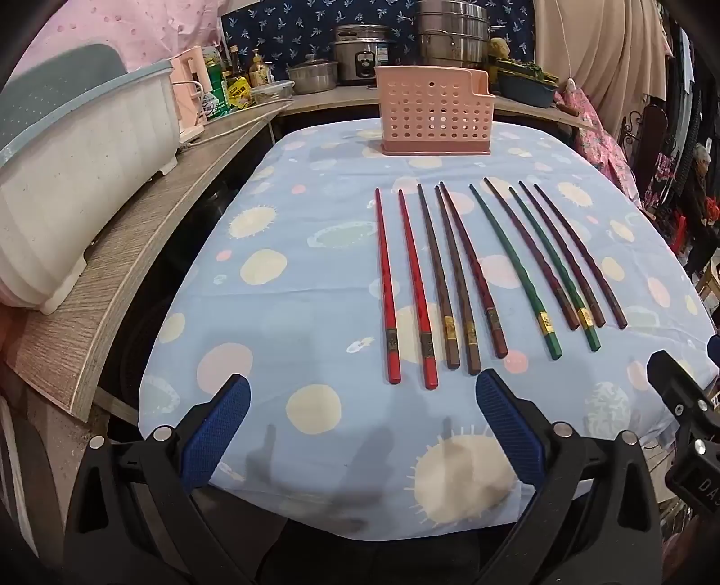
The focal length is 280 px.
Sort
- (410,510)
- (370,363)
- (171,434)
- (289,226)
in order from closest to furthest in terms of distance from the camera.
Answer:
(171,434), (410,510), (370,363), (289,226)

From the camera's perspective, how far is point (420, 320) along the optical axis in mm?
198

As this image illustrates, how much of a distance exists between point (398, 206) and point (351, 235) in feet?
0.23

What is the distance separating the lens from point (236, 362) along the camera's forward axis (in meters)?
0.19

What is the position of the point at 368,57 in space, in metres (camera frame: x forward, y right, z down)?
(0.715, 0.026, -0.827)

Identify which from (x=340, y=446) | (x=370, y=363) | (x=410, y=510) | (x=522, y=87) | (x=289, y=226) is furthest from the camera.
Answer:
(x=522, y=87)

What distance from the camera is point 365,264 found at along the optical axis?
0.24 m

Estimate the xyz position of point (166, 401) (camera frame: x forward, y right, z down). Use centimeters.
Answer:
(16.8, -15.5, 8.7)

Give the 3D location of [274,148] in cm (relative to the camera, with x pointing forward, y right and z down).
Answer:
(49.6, -17.9, -29.6)

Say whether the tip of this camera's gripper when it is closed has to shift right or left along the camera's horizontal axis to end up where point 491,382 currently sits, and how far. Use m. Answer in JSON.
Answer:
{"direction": "right", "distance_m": 0.053}

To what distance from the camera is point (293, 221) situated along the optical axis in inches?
11.79

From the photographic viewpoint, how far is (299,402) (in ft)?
0.55

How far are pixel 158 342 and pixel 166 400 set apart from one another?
0.213ft

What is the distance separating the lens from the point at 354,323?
20.4cm

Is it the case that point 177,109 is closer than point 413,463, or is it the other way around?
point 413,463

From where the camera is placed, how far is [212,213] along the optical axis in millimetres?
530

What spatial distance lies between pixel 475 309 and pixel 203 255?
0.29 m

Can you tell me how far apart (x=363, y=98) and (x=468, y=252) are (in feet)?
2.04

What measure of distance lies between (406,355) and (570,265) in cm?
19.5

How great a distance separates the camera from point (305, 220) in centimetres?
29.7

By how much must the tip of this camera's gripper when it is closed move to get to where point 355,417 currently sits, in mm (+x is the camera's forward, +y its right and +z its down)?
(27, -3, 42)

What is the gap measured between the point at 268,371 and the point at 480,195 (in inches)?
11.78

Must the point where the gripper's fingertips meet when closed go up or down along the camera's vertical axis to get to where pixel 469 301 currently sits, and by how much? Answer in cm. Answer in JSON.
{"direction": "up", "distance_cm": 2.8}

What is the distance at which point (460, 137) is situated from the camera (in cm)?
37.1

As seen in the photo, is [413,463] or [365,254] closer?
[413,463]

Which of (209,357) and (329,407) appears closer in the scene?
(329,407)

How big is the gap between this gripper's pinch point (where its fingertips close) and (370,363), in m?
0.05
